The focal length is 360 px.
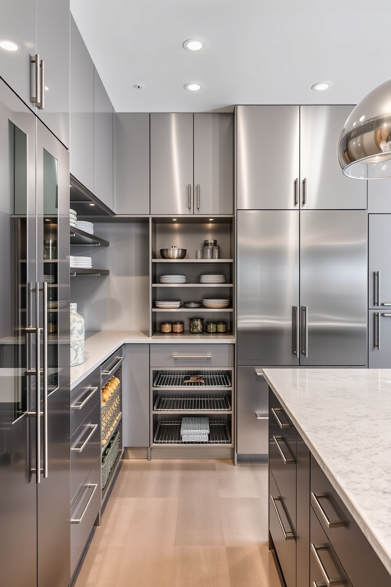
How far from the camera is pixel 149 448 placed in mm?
2854

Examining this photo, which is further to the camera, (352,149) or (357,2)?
(357,2)

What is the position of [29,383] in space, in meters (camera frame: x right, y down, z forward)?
(-0.53, 0.29, 1.14)

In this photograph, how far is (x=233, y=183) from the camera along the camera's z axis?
2.84 meters

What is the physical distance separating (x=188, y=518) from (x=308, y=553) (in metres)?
1.16

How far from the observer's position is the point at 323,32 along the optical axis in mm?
1924

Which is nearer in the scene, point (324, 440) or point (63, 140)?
point (324, 440)

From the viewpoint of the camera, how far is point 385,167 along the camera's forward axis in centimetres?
136

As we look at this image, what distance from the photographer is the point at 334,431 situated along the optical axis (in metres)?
1.07

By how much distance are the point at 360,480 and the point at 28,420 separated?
958 mm

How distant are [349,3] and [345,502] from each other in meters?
2.12

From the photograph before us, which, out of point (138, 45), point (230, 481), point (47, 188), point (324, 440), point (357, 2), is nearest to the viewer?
point (324, 440)

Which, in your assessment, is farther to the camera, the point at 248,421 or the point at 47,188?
the point at 248,421

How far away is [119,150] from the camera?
9.50 feet

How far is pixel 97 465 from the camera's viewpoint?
1969mm

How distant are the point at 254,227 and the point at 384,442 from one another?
2.00 m

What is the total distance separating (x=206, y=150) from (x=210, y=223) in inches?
24.5

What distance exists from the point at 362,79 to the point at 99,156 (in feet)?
6.05

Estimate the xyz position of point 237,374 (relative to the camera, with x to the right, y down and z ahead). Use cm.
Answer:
(33, 63, 278)

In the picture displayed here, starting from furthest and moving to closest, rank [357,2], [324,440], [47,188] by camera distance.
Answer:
[357,2] → [47,188] → [324,440]

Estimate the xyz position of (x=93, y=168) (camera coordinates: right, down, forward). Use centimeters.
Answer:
(-64, -78, 223)

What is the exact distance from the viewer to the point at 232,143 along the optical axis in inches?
114

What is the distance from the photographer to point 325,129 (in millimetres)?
2750
